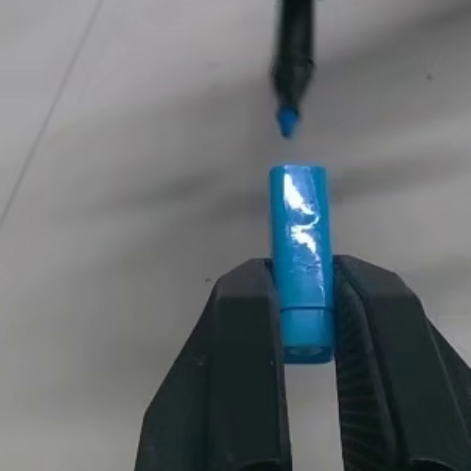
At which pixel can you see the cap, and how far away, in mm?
x=300, y=246, 102 millimeters
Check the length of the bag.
This photo doesn't show any bag.
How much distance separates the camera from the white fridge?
I don't see a white fridge.
